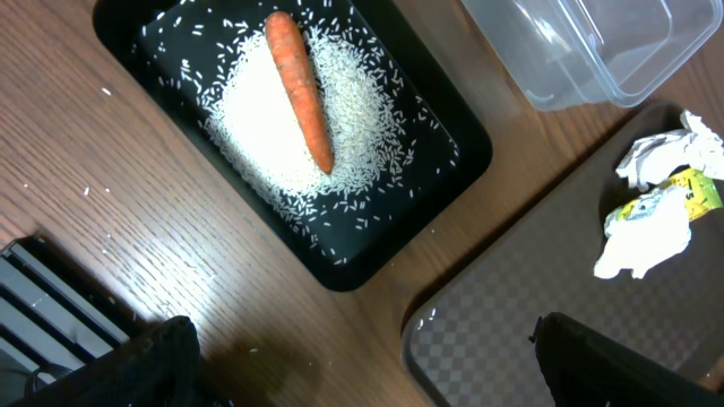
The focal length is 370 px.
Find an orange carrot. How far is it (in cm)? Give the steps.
Pixel: (285, 41)
Edge pixels: (289, 97), (316, 88)
Size in the image = sqrt((316 - 289)^2 + (97 - 88)^2) = 28 px
Actual size ≈ 2.2 cm
Distance from the camera = focal length * actual size / size in the image = 370 * 2.2 / 28 = 29.1 cm
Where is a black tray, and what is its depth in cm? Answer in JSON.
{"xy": [456, 141], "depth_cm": 34.2}
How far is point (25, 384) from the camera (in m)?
0.259
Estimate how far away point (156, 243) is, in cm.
29.1
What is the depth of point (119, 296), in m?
0.287
